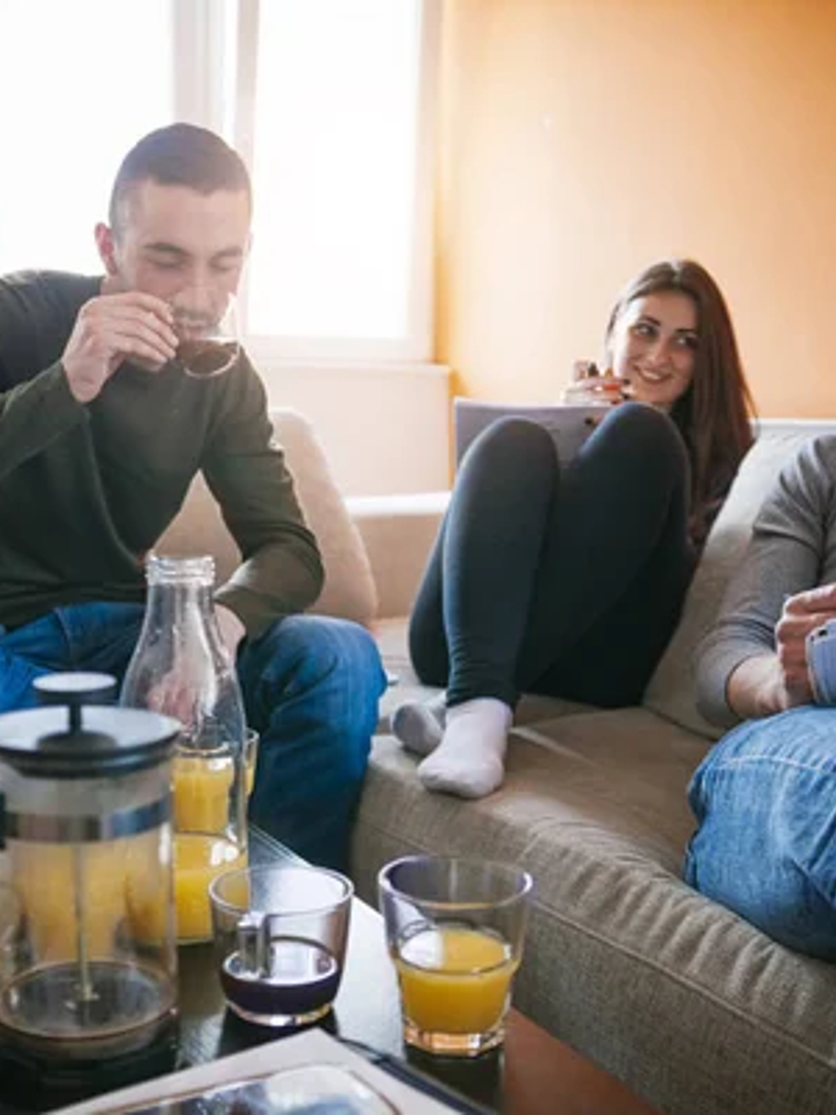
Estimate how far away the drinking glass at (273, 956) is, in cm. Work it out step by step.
Opposite edges: (281, 863), (281, 1029)
Real size ≈ 10.5 cm
Size in the image = 1029 - 863 = 166 px
Focal length ≈ 1240 px
Depth = focal length * real size / size in the image = 1240 * 10.5 / 166 = 78.4 cm
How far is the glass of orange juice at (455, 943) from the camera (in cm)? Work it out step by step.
Opposite edges: (455, 856), (455, 1057)
Real size ≈ 12.9 cm
Size in the image = 1057 - 856 = 201 px
Depth = focal length * real size / size in the image = 1240 * 12.9 / 201 = 79.6 cm
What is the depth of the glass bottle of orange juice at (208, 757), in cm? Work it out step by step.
Opposite edges: (149, 557), (196, 943)
Real size ≈ 31.7 cm
Size in the image = sqrt((196 - 149)^2 + (943 - 557)^2) = 389 px
Depth = focal length * real size / size in the image = 1240 * 31.7 / 389 = 101.0 cm
